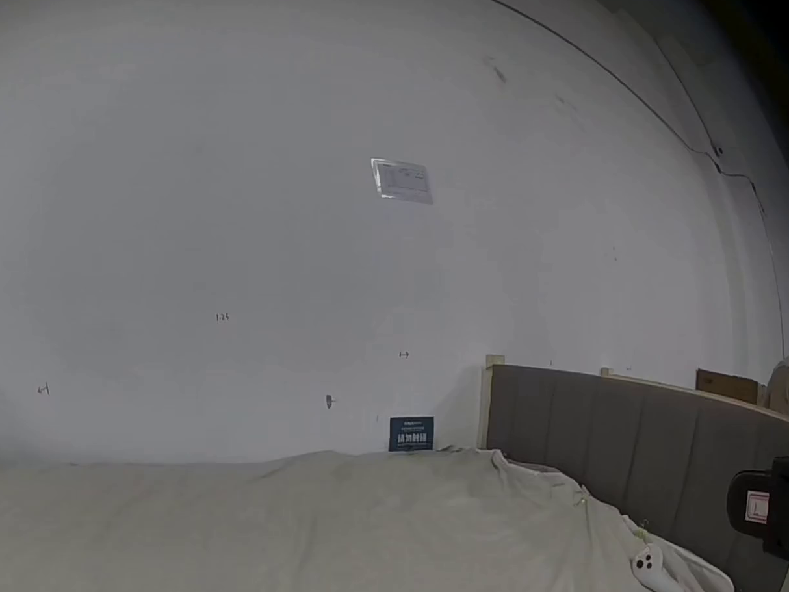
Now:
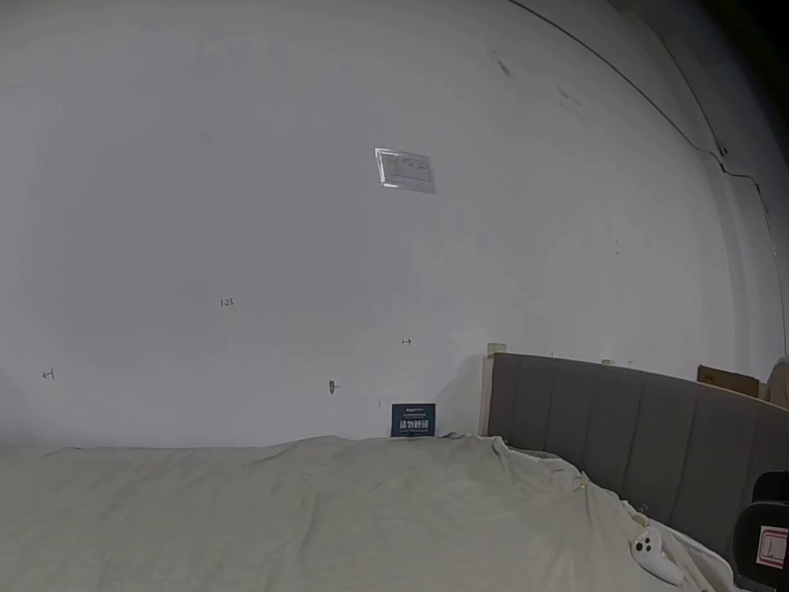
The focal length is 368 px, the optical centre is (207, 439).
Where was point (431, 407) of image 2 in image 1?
[429, 420]
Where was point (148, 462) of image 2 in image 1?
[143, 479]
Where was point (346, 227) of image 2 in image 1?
[342, 240]
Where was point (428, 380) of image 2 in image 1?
[426, 392]
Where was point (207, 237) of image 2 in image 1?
[202, 251]
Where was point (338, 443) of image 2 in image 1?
[336, 458]
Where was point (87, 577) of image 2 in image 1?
out of view
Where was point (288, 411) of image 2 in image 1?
[284, 426]
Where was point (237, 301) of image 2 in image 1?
[233, 315]
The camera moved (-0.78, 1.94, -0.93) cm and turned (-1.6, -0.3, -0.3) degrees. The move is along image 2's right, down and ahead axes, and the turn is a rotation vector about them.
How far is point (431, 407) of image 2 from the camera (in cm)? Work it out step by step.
Same point in image 1: (429, 420)
Lens distortion: too large to triangulate
Estimated depth ≈ 115.7 cm
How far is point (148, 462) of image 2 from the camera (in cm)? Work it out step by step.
Same point in image 1: (143, 479)
Lens distortion: small
Without the rotation = (143, 479) rotated by (1.6, 0.3, 0.3) degrees = (145, 468)
Disparity in y = 468 - 462 = 6 px, too small to triangulate
Estimated depth ≈ 102.8 cm
